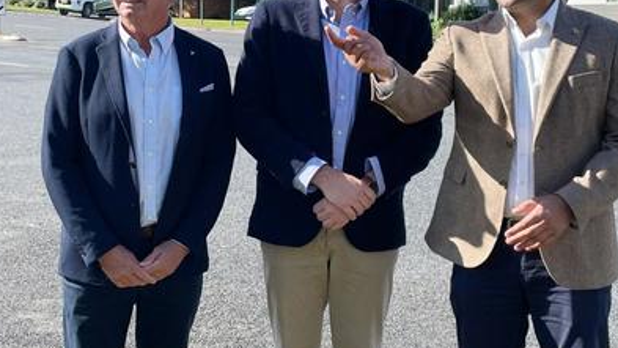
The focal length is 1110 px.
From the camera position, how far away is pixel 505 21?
3.68 metres

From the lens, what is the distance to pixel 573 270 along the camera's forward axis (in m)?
3.53

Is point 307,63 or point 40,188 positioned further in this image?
point 40,188

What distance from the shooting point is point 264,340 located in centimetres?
572

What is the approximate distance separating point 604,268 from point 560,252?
0.58 ft

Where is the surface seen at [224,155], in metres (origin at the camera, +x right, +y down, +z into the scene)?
(-0.29, -0.07, 3.84)

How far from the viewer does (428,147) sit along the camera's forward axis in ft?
12.8

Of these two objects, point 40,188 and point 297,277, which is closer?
point 297,277

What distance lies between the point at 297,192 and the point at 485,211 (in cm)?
64

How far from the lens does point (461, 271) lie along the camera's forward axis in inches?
147

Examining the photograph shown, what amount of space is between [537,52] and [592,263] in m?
0.69

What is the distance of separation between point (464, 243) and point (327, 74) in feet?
2.43

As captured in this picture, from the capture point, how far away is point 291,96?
3.83 metres

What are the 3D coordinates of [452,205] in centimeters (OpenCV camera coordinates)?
(48, 11, 378)

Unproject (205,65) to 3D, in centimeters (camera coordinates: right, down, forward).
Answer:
(-36, -37, 381)

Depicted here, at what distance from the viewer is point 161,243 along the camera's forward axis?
3.76 metres

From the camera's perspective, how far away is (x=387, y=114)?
12.7 ft

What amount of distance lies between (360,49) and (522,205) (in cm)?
69

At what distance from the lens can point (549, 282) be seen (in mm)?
3564

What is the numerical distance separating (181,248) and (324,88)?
0.73 meters

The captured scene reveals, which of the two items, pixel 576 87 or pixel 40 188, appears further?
pixel 40 188
